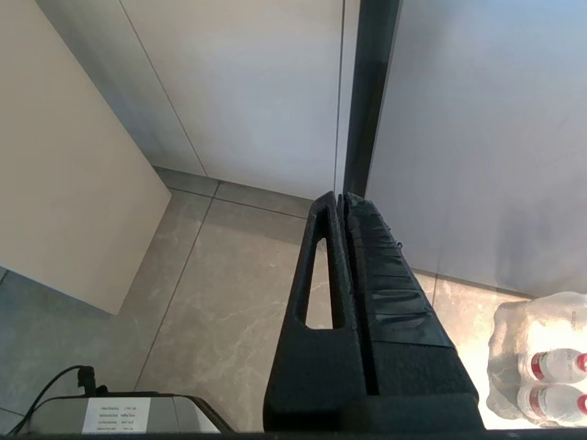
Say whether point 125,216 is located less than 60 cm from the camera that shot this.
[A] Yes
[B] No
B
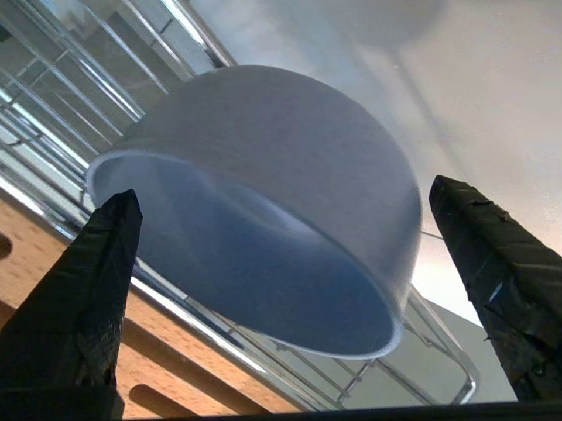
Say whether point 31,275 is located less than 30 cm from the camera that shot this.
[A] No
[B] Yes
B
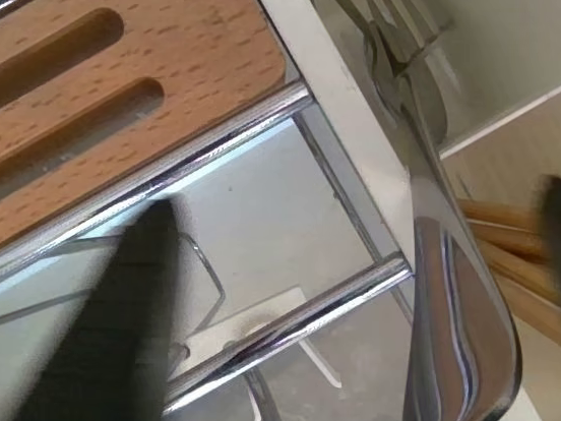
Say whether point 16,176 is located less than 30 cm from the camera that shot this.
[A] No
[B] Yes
B
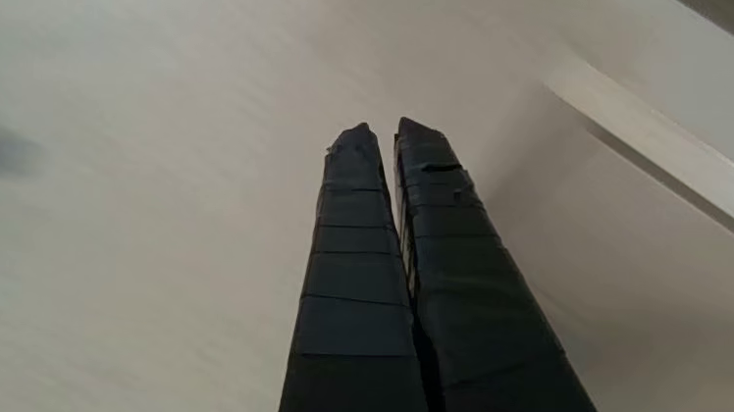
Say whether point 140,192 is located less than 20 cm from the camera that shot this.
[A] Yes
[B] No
B
